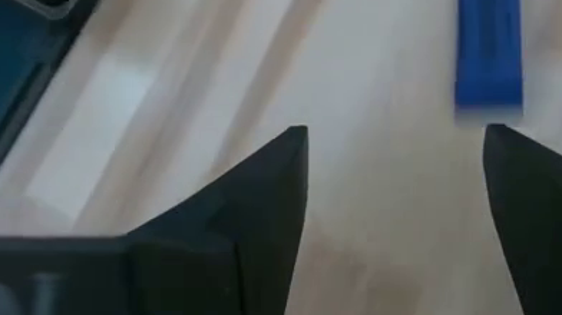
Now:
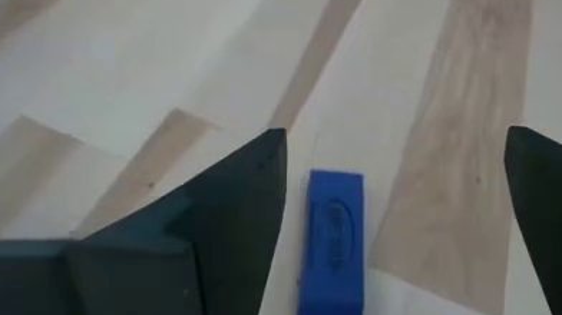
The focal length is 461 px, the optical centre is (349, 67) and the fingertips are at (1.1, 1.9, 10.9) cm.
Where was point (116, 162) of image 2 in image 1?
out of view
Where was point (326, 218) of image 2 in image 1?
[476, 8]
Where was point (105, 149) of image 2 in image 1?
out of view
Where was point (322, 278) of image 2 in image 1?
[476, 62]
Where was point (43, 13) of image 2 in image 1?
out of view
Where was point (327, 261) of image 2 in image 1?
[480, 46]
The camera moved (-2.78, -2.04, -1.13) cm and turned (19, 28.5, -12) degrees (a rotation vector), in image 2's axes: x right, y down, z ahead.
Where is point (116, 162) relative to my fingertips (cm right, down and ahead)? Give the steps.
Same point in image 1: out of view, so can't triangulate
Depth by eye ≈ 16.2 cm
Right of the camera = (x - centre x) * depth / focal length = (116 - 349) * 16.2 / 461 = -8.2 cm
Down from the camera = (y - centre y) * depth / focal length = (162 - 67) * 16.2 / 461 = 3.3 cm
Offset = (right, down, depth) - fingertips = (-8.2, 3.3, 16.2) - (1.1, 1.9, 10.9) = (-9.3, 1.4, 5.3) cm
Is that point where the fingertips would close? no
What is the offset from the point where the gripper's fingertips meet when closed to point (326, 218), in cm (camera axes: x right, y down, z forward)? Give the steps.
Same point in image 1: (476, 8)
Lens distortion: small
Without the rotation = (476, 8) rotated by (-19, -28.5, 12) degrees = (234, 168)
Parallax in x = 234 - 326 = -92 px
Pixels from centre = 234 - 349 = -115 px
Depth = (focal length * move right - pixels from centre * move ahead) / parallax = (461 * (-2.78) - (-115) * (-1.13)) / (-92) = (-1281.58 - 129.95) / (-92) = -1411.53 / (-92) = 15.3 cm
Right of the camera = (x - centre x) * depth / focal length = (326 - 349) * 15.3 / 461 = -0.8 cm
Down from the camera = (y - centre y) * depth / focal length = (218 - 67) * 15.3 / 461 = 5.0 cm
Offset = (right, down, depth) - fingertips = (-0.8, 5.0, 15.3) - (1.1, 1.9, 10.9) = (-1.9, 3.1, 4.4) cm
Is that point where the fingertips would close? no
